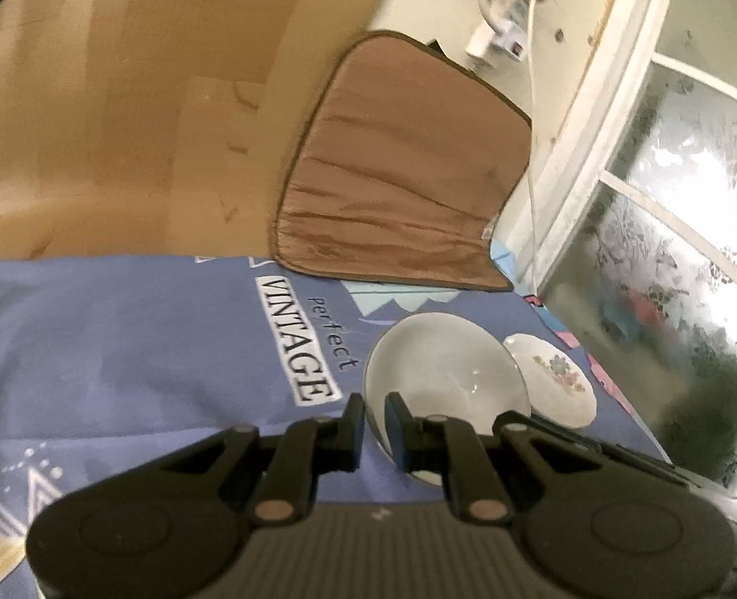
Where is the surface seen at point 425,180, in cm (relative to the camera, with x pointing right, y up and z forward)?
(7.8, 16.7, 48.4)

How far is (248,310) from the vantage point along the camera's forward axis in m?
0.313

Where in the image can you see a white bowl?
[445, 368]

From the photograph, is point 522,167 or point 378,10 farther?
point 522,167

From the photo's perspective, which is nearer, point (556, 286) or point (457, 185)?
point (457, 185)

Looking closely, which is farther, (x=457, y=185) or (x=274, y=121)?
(x=457, y=185)

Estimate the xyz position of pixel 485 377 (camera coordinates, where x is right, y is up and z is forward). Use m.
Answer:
(0.059, -0.039, 0.174)

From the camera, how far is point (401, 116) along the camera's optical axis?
1.340ft

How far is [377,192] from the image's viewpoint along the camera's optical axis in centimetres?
46.8

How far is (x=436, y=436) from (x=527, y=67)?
0.581 m

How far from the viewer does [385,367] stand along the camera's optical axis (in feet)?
0.520

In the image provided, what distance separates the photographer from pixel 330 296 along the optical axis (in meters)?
0.372

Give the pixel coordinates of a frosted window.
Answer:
(677, 227)

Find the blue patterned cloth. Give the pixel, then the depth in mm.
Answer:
(153, 339), 243 mm

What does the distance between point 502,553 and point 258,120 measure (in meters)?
0.427

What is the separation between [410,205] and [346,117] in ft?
0.539

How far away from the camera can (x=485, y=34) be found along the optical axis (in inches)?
13.94

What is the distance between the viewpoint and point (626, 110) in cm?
46.1

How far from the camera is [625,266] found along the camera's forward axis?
1.675 ft

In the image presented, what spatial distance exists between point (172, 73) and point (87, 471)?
364 millimetres
